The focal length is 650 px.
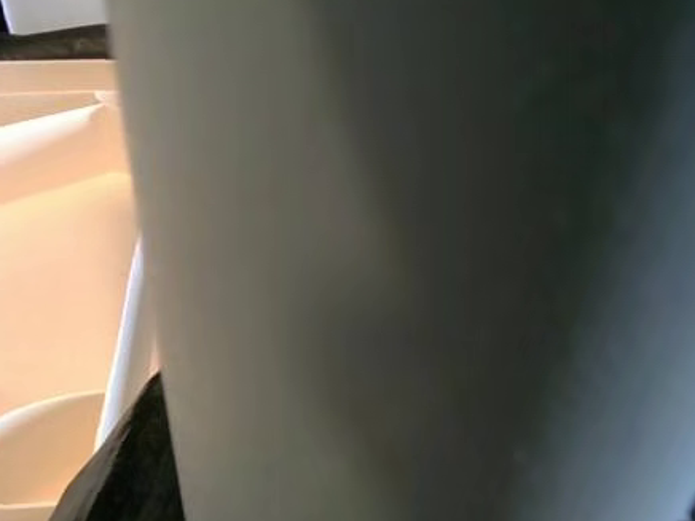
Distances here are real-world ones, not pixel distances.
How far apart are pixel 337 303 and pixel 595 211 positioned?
19 mm

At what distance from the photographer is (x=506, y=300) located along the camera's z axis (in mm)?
46

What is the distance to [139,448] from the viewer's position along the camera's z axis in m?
0.07

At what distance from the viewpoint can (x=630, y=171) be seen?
44mm

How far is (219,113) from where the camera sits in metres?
0.05

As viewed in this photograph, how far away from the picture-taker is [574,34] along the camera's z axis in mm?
41

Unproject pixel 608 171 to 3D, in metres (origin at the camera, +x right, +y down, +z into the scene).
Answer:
(0.017, -0.006, 0.044)

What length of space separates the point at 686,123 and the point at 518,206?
0.01 metres

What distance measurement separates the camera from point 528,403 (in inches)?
1.96

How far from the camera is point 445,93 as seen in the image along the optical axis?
0.04 metres

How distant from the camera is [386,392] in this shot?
0.165ft

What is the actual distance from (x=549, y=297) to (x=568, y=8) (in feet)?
0.06

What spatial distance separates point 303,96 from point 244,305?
0.057 ft

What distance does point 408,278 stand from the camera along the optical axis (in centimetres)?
4.7

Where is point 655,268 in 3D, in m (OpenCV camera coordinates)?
(0.022, 0.001, 0.047)

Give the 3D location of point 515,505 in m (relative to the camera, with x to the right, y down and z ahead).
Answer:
(0.014, 0.020, 0.054)

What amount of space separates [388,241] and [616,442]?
0.085 feet
